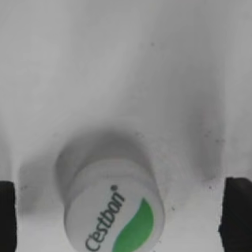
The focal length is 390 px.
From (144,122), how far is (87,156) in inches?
0.81

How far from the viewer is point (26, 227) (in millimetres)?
126

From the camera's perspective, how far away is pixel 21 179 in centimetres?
12.0

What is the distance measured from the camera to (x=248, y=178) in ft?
0.408

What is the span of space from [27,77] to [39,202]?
4.1 centimetres

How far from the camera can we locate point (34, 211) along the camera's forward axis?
0.124 metres

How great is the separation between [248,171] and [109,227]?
0.155ft

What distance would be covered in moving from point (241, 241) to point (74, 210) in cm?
4.7

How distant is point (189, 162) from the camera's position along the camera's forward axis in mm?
121

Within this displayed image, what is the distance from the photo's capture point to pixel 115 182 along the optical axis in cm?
11.1

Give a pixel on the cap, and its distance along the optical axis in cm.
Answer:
(110, 216), 11.3 cm

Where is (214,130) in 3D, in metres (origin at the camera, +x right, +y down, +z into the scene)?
(0.027, 0.001, 0.118)

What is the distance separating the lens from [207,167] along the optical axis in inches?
4.81

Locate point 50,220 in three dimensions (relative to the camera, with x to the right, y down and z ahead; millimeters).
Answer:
(-24, 31, 126)

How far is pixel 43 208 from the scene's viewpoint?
0.124 meters
